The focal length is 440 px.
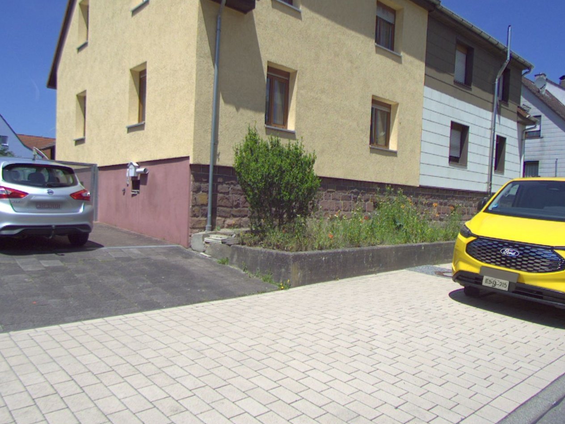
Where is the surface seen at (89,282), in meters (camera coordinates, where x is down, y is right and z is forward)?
(0.96, -2.71, 6.09)

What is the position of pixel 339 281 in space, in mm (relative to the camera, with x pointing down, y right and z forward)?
(1144, 955, 7592)

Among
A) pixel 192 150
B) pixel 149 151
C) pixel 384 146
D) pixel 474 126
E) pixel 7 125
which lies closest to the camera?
pixel 192 150

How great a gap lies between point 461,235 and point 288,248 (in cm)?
269

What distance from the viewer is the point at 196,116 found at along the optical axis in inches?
348

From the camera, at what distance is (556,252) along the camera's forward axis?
18.6ft

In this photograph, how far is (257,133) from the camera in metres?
9.96

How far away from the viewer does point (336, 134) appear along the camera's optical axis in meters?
11.8

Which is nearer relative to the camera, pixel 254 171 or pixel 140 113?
pixel 254 171

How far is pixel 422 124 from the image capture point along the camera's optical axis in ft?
48.0

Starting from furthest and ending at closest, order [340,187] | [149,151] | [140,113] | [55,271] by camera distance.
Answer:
[340,187], [140,113], [149,151], [55,271]

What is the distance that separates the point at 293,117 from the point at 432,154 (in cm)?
650

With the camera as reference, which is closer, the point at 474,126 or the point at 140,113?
the point at 140,113

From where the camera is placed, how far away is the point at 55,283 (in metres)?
5.87

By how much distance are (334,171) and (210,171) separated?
392cm

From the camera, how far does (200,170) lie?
29.7 feet

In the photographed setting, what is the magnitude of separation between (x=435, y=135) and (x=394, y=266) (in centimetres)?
773

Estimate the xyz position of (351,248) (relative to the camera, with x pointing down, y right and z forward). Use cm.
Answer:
(64, 125, 819)

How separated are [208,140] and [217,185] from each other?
94 centimetres

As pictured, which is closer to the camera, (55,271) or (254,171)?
(55,271)

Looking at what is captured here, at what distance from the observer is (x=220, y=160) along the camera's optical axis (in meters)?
9.31

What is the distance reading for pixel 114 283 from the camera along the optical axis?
6186 millimetres

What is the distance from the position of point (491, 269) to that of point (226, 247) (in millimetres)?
4489
